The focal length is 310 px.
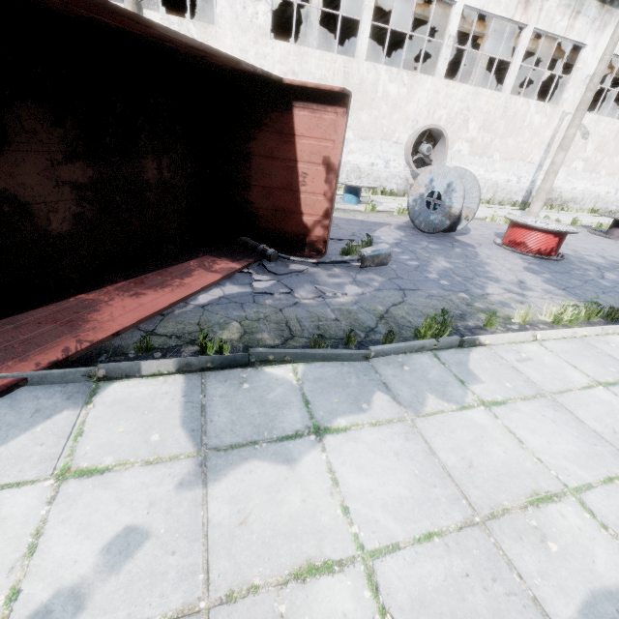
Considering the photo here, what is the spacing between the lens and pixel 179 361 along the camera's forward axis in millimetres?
3307

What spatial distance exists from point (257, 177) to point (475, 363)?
508cm

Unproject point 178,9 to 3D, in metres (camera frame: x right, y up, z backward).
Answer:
(-10.04, 23.01, -23.72)

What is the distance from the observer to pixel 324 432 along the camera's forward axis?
2.90 meters

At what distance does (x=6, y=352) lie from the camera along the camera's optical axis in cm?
311

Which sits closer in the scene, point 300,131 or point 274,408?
point 274,408

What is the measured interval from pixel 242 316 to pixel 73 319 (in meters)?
2.00

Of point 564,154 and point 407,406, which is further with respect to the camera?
point 564,154

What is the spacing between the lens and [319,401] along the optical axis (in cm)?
323

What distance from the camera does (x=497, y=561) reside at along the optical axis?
2.15 metres

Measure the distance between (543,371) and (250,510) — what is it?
416 cm

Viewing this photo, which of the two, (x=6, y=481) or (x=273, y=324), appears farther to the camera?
(x=273, y=324)

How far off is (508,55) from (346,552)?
34.3 meters

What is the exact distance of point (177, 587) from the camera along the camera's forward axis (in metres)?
1.82

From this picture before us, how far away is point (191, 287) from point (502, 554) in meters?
4.60

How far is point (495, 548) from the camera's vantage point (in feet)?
7.27

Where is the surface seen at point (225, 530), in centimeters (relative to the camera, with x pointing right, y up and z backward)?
(-57, -150, -211)

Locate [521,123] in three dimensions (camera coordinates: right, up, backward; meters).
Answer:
(11.46, 10.05, -16.70)

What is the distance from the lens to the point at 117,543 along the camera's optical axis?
197cm

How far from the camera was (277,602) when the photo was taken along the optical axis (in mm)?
1821

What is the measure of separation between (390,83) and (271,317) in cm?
1455

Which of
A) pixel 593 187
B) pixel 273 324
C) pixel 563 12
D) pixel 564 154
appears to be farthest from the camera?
pixel 593 187

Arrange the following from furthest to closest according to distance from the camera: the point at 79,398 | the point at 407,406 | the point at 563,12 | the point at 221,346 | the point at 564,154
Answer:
the point at 563,12
the point at 564,154
the point at 221,346
the point at 407,406
the point at 79,398
